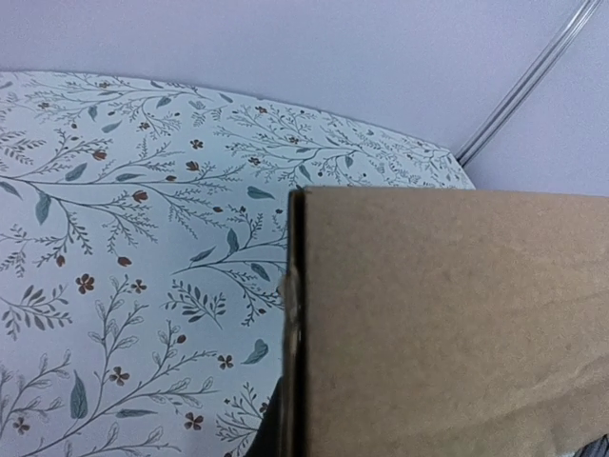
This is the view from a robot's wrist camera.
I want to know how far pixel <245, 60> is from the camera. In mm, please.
The depth is 444 mm.
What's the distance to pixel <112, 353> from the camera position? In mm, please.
Roughly 199 mm.
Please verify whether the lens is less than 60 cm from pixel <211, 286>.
yes
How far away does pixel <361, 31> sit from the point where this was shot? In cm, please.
44.7 cm, roughly.
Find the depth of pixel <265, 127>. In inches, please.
17.7 in, roughly.
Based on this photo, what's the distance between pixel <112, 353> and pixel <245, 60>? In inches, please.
roughly 16.7 in
